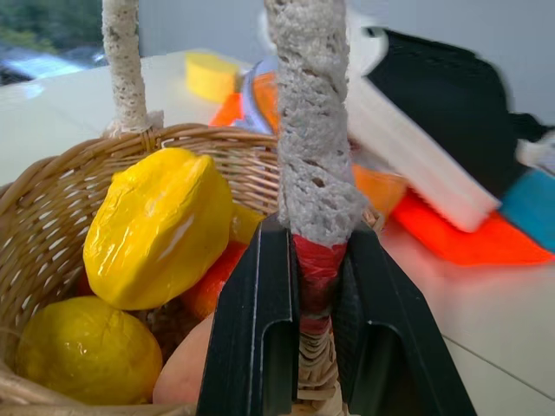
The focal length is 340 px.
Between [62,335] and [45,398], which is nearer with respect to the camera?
[45,398]

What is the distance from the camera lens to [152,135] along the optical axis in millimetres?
232

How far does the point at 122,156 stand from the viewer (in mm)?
228

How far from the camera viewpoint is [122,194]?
0.170 metres

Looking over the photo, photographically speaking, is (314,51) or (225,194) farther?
(225,194)

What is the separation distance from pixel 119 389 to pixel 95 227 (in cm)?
7.6

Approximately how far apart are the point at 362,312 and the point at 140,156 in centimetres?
21.1

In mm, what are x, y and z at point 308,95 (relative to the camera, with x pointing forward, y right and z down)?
(66, 7, -21)

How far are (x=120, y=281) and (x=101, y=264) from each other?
13mm

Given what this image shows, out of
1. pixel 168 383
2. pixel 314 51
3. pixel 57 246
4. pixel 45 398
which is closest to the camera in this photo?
pixel 314 51

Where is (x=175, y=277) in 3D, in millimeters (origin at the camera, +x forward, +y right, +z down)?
(180, -51, 37)

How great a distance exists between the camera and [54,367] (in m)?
0.149

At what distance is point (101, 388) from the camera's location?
0.487 ft

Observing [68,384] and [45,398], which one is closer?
[45,398]

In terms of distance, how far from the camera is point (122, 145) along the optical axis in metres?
0.223

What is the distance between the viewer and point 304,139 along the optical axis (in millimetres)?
67

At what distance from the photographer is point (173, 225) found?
6.51 inches

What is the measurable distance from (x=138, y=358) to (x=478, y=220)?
0.328m

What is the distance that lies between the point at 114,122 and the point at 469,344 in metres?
0.300

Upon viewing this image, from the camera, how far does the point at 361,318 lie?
0.060m

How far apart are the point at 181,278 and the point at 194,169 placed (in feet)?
0.193

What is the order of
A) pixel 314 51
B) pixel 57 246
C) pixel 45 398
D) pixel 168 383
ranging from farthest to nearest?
pixel 57 246 → pixel 168 383 → pixel 45 398 → pixel 314 51

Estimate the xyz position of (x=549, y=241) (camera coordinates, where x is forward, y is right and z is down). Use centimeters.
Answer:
(33.5, 27.4, 3.3)
